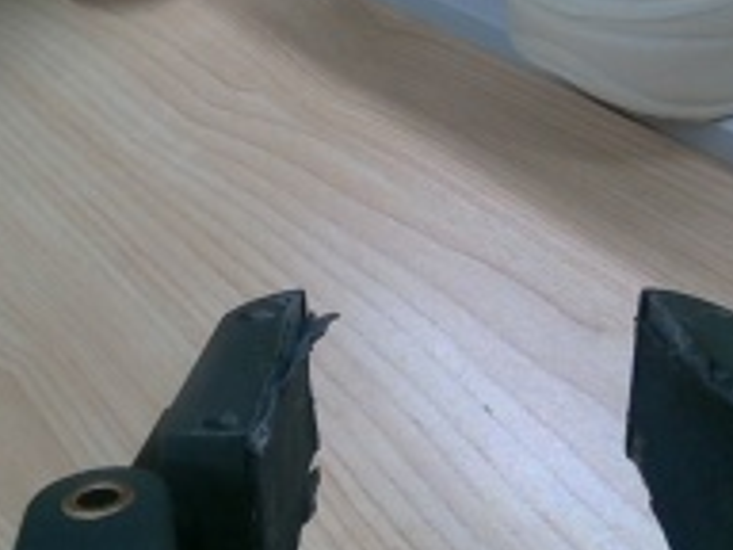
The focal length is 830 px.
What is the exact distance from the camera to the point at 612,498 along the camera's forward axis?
0.584ft

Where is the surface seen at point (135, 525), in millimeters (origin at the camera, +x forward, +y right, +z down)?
(66, -18, 20)

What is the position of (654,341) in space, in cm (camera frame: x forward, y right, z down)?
(9.2, 3.3, 0.8)

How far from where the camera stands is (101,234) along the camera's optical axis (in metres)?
0.277

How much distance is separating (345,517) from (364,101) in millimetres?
141

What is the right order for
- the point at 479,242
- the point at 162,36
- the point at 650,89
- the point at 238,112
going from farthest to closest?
the point at 162,36 > the point at 238,112 > the point at 479,242 > the point at 650,89

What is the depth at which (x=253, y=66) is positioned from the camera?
0.999ft

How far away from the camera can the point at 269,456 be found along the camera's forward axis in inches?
2.96

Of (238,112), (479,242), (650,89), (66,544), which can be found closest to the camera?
(66,544)

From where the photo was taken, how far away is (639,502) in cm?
17.6

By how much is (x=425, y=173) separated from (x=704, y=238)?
8.3 cm

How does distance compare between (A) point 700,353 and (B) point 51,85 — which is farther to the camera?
(B) point 51,85

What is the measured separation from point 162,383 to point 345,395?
55mm

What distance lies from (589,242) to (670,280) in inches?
0.94

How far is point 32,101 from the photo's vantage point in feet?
1.091

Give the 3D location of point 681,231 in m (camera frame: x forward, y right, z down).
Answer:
(0.212, 0.082, -0.011)

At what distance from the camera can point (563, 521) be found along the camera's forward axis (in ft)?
0.585

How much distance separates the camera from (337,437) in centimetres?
20.7

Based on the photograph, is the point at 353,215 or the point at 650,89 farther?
the point at 353,215

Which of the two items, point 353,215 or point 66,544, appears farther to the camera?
point 353,215

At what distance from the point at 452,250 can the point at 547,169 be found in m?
0.037

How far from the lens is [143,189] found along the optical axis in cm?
28.4

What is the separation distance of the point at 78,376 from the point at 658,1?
18.5 cm
